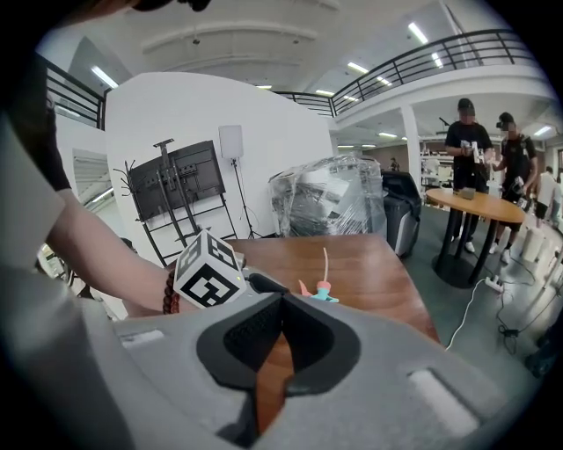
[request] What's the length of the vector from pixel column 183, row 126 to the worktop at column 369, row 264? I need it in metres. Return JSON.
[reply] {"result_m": 2.180}
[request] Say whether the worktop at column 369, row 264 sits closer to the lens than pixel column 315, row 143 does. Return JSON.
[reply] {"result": true}
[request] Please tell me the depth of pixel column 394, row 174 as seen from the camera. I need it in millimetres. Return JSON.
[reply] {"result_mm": 980}
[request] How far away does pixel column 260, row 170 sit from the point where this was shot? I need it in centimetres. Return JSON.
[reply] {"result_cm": 176.3}
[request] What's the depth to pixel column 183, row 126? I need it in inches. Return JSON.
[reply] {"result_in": 46.8}
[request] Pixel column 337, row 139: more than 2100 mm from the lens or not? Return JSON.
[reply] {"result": true}
